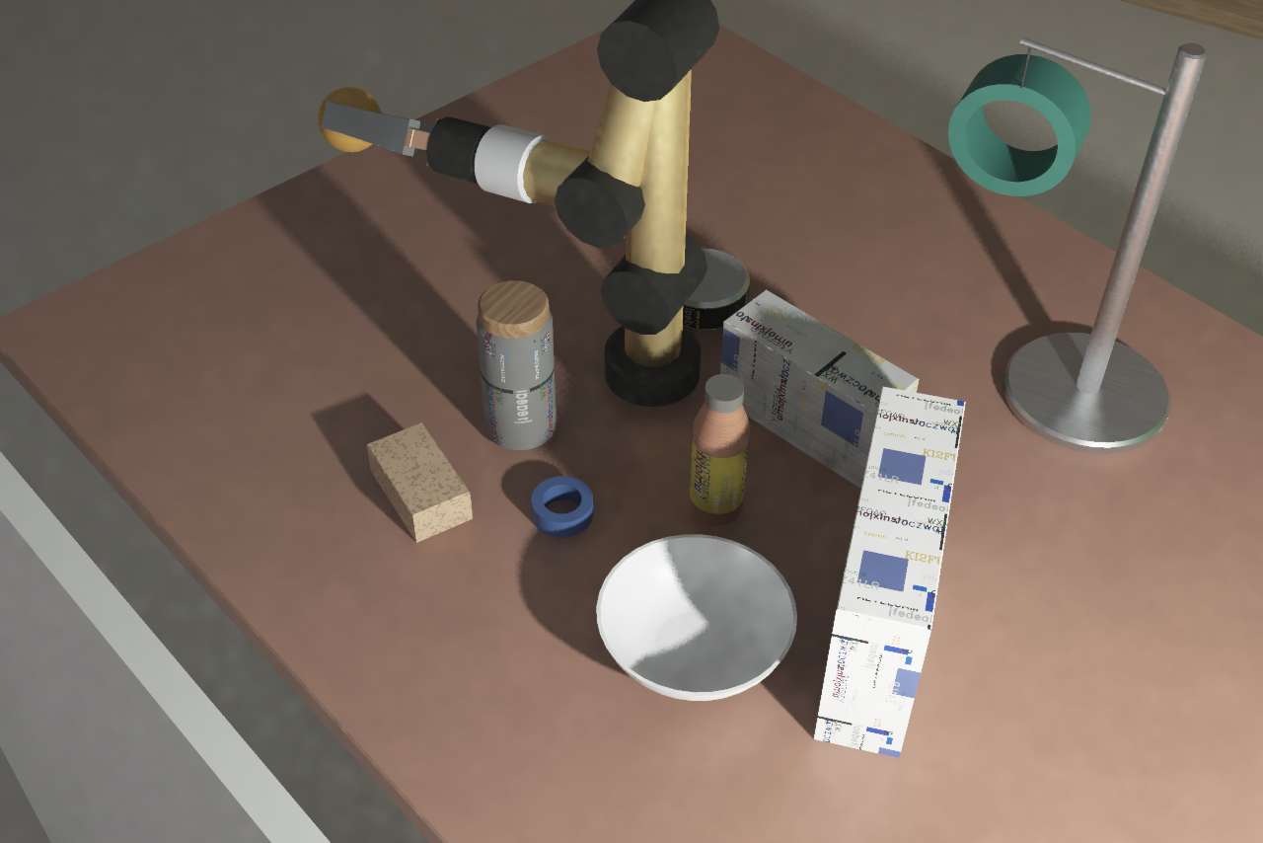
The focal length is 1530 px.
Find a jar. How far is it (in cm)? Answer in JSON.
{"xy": [516, 364], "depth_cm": 123.7}
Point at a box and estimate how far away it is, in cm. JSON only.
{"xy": [419, 482], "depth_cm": 124.5}
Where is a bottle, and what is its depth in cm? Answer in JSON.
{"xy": [719, 453], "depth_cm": 119.8}
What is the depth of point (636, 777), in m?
1.096
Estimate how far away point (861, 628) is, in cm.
101.4
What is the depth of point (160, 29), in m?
3.236
